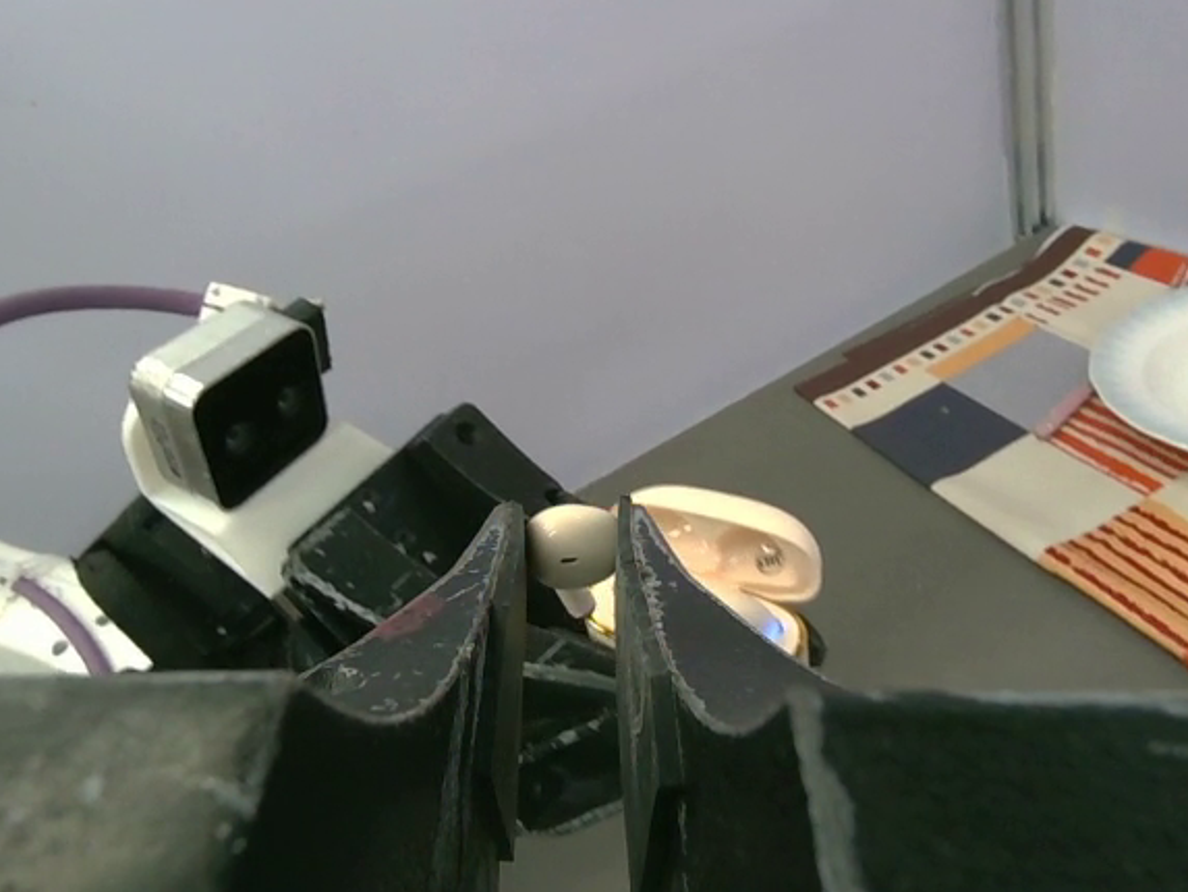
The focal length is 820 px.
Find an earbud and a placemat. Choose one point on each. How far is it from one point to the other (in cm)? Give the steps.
Earbud: pixel (571, 536), depth ≈ 14.3 cm
Placemat: pixel (1147, 525), depth ≈ 48.3 cm
Offset across the image ≈ 33.9 cm
Depth offset = 48.3 - 14.3 = 34.0 cm
Straight-line distance = √(offset across the image² + depth offset²) = √(33.9² + 34.0²) = 48.0 cm
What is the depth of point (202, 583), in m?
0.253
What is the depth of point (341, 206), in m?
0.586
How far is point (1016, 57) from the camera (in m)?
0.744
